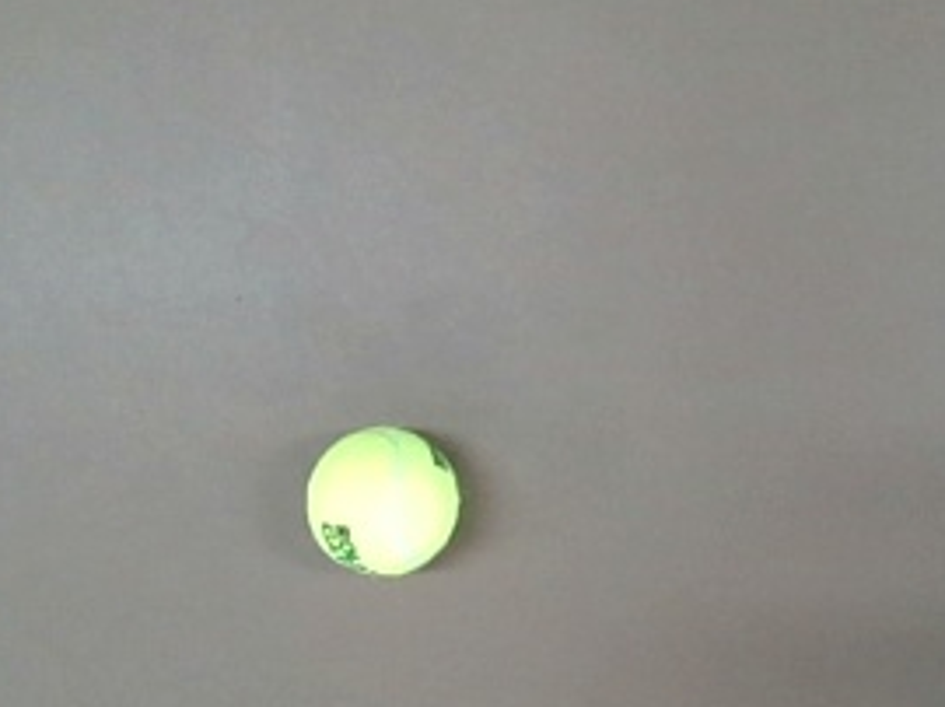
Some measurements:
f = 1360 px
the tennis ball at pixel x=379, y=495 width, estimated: 64 mm
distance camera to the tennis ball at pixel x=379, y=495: 592 mm
